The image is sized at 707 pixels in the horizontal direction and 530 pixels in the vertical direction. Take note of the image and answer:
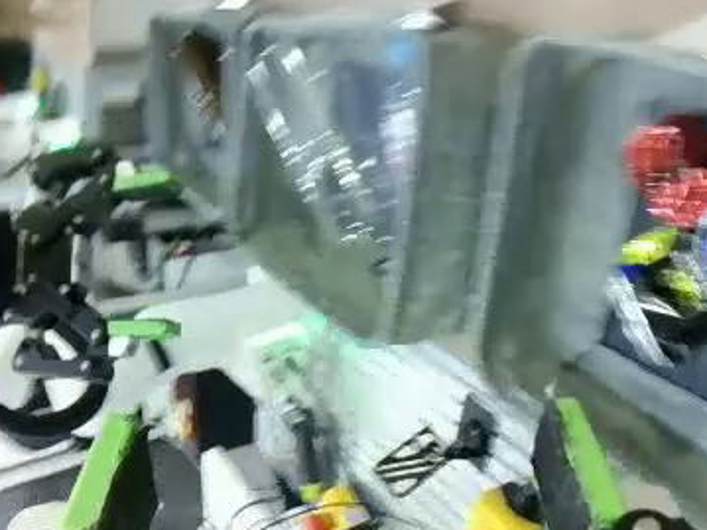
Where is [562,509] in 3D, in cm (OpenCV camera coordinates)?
(3.7, 4.4, 12.0)

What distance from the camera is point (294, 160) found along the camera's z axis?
2.245ft

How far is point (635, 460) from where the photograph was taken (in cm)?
37.8

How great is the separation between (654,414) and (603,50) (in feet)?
0.752

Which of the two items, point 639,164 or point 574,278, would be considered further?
point 574,278

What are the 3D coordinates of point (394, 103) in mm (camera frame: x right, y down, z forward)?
(35, -136, 593)

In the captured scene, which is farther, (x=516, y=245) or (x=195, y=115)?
(x=195, y=115)

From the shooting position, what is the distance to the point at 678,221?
0.347 metres

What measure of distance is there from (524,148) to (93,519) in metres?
0.342

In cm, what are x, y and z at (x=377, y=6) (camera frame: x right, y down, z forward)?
(2.1, -21.6, 57.4)

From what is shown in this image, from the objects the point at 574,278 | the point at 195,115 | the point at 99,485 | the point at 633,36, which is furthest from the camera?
the point at 195,115

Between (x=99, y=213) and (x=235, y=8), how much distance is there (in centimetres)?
38.7

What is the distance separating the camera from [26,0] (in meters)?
2.146

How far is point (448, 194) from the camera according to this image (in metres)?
0.450

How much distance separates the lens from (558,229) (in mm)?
444

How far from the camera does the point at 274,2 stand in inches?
29.38

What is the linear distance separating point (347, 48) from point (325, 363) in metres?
0.555

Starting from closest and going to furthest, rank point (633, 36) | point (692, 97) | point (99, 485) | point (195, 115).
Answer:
point (99, 485) < point (692, 97) < point (633, 36) < point (195, 115)

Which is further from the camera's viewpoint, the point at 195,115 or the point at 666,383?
the point at 195,115

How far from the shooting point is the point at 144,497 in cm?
12.6

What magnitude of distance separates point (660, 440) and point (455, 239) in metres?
0.184

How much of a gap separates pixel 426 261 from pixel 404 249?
0.019 meters

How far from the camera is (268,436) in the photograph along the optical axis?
1.241 meters
